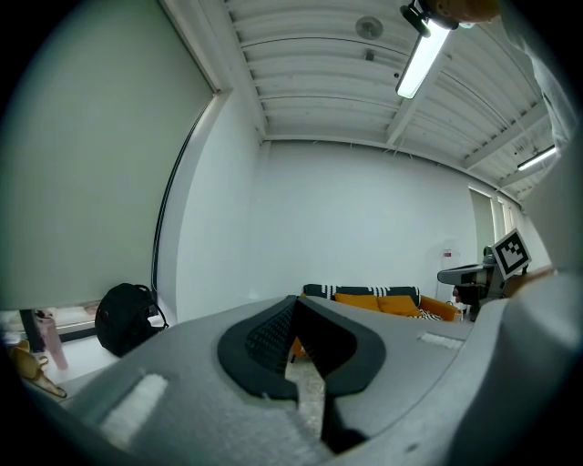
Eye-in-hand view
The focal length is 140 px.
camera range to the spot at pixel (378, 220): 1.66 m.
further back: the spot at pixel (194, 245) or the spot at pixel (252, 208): The spot at pixel (252, 208).
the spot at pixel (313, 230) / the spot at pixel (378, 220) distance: 0.89 m.
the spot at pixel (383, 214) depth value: 1.66 m.
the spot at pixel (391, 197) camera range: 1.68 m.
